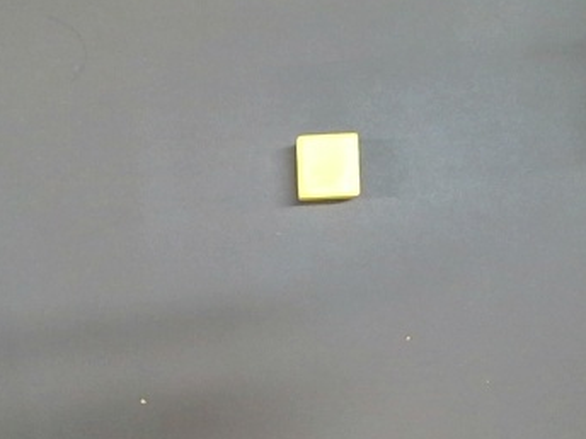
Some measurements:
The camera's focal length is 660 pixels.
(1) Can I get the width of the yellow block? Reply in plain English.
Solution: My estimate is 0.050 m.
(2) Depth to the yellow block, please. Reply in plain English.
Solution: 0.534 m from the camera.
